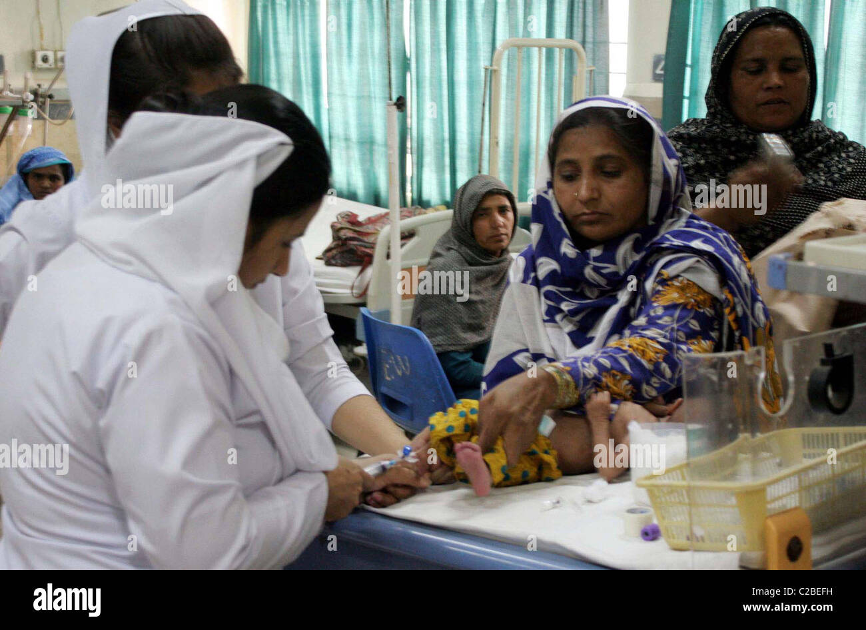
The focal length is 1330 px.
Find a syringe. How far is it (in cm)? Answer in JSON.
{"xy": [390, 463], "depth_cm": 210.4}
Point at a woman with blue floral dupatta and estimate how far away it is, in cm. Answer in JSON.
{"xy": [613, 289], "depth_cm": 233.4}
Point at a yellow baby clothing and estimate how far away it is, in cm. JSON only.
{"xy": [493, 457], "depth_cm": 206.9}
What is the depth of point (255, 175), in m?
1.71
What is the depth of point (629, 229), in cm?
231.8
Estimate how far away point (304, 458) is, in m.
1.89
